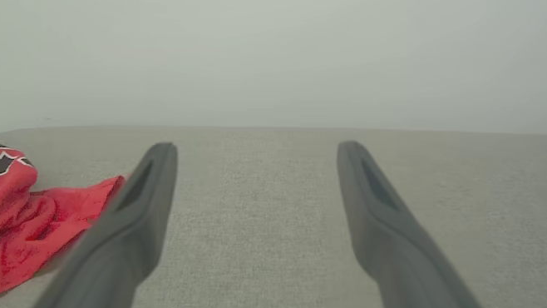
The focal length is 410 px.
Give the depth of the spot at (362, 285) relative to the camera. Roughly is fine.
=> 11 in
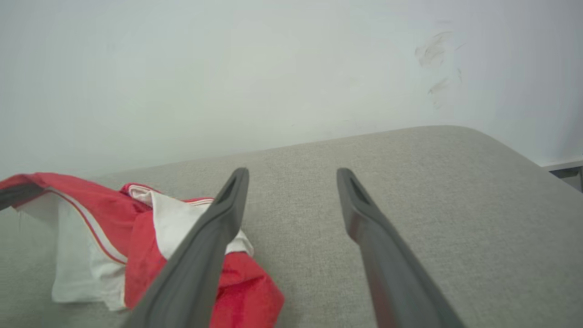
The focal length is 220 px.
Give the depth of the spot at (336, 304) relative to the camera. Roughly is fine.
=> 7 in
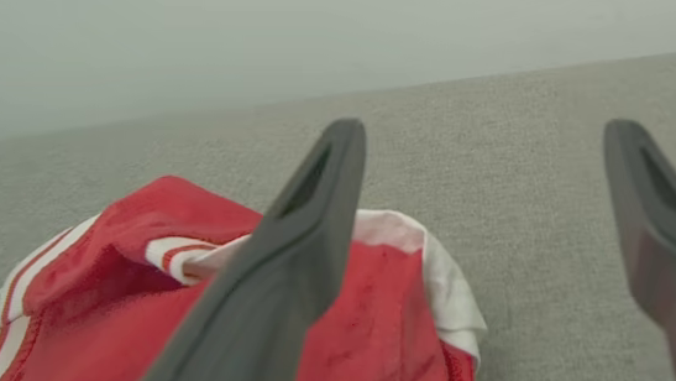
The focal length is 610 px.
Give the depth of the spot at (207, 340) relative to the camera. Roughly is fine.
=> 3 in
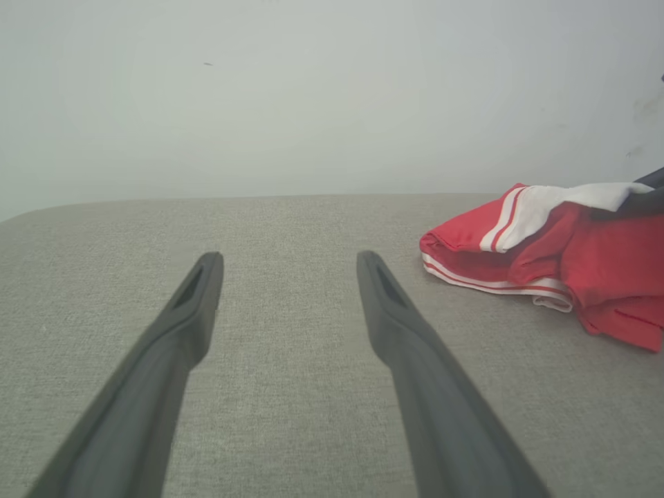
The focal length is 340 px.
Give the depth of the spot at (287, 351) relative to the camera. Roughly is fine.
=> 9 in
